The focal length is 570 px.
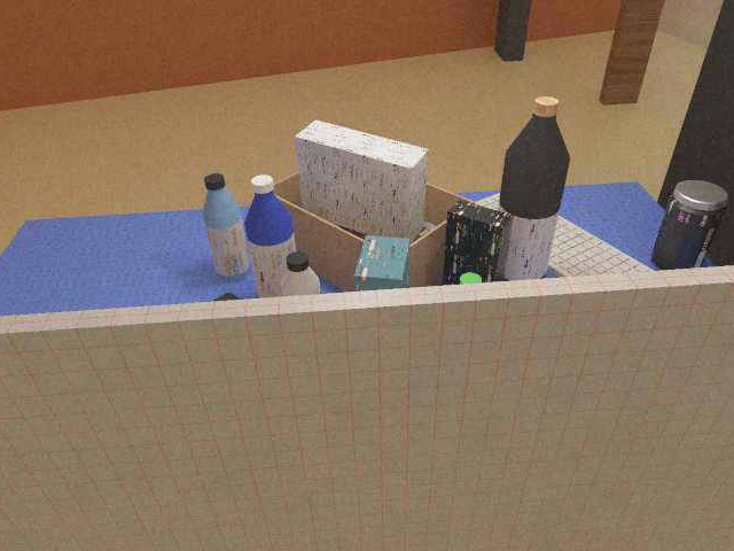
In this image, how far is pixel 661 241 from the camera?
0.94m

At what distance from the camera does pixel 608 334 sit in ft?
1.53

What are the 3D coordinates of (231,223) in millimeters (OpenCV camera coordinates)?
(-216, -83, 903)

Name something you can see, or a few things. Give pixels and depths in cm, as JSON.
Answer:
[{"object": "bottle", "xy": [533, 191], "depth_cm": 78.8}, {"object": "box", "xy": [362, 180], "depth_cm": 87.4}, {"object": "jar", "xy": [688, 225], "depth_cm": 89.1}]

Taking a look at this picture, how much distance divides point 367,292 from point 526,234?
459 mm

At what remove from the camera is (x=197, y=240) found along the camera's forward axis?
3.519 feet

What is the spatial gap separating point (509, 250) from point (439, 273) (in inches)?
4.93

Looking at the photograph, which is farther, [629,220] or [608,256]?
[629,220]

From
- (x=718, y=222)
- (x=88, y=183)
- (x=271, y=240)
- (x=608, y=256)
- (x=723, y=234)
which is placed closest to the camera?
(x=271, y=240)

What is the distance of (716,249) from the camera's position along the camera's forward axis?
3.488 feet

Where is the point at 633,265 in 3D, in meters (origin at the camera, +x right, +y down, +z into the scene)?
(0.441, -0.016, 0.948)

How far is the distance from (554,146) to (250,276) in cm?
53.0

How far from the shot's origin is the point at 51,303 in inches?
36.98

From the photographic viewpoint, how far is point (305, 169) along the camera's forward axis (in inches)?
36.14

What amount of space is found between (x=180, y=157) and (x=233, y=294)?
6.694 ft

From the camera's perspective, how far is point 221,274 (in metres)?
0.96

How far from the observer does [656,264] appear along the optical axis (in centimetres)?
96.3
